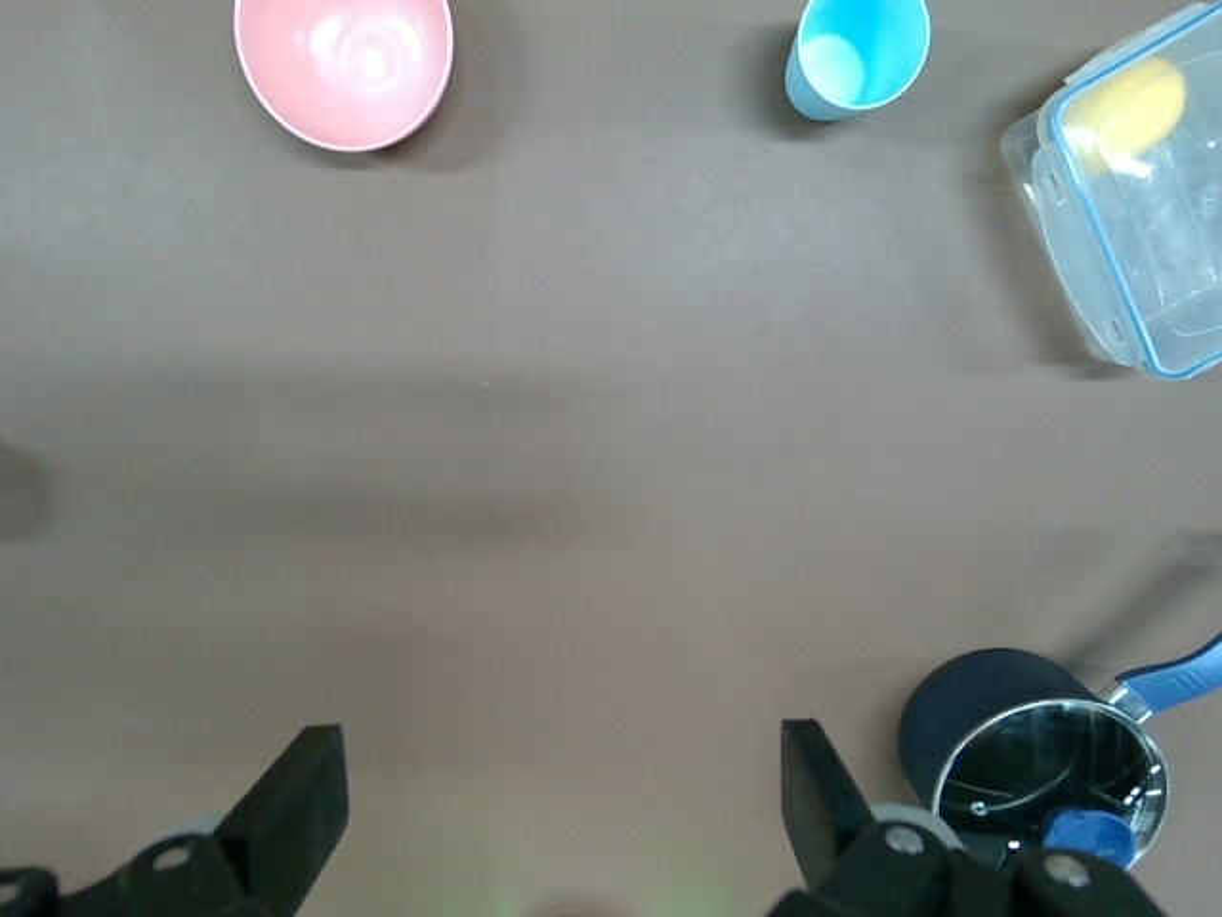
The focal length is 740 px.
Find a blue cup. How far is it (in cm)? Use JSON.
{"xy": [860, 52], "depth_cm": 49.1}
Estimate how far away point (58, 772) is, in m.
0.634
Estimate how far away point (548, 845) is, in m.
0.648
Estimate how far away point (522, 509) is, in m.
0.575
